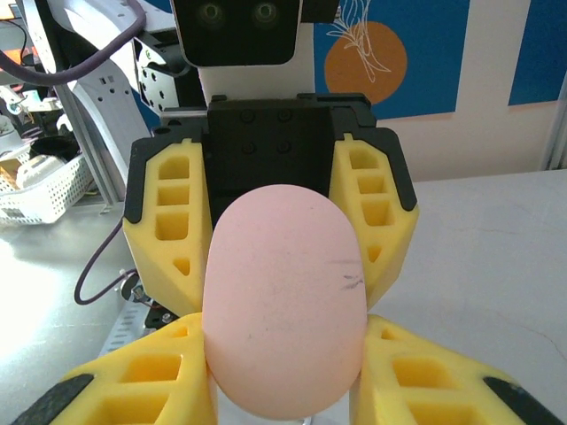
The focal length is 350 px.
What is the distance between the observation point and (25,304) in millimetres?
565

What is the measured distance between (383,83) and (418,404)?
72.5cm

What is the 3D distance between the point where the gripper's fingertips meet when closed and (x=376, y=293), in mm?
31

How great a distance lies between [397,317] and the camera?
0.454 meters

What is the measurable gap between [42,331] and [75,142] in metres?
0.508

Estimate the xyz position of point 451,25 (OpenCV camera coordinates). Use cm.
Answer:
(31.7, -34.6, 63.9)

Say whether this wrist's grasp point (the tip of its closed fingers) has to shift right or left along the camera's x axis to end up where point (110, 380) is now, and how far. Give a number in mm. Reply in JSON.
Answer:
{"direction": "left", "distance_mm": 32}

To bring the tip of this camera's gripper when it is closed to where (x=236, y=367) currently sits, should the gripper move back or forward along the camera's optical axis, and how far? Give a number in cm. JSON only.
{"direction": "back", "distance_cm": 1.8}

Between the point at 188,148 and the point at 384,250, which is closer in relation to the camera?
the point at 384,250

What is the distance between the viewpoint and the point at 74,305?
1.799ft

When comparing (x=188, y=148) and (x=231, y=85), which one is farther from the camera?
(x=231, y=85)

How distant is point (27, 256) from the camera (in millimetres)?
684

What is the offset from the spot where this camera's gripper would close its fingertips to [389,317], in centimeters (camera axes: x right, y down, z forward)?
(14.1, 10.6, 36.2)

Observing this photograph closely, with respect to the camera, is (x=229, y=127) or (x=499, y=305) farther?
(x=499, y=305)

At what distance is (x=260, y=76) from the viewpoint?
0.502ft

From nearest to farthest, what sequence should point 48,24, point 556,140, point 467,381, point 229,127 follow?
point 467,381 < point 229,127 < point 48,24 < point 556,140

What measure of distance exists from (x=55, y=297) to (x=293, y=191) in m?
0.626

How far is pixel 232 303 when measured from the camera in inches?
3.14

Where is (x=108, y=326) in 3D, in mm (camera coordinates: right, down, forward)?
(-251, 168, 503)

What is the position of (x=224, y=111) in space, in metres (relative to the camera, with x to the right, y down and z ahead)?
(-0.024, -0.042, 0.147)

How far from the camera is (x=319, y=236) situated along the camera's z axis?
0.088 metres

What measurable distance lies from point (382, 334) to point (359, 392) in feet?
0.071

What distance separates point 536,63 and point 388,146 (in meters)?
0.754

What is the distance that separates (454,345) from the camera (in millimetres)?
409

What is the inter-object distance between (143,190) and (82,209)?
0.826 metres

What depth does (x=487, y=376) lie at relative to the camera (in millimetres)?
63

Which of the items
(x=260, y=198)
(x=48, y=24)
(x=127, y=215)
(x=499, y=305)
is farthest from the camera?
(x=499, y=305)
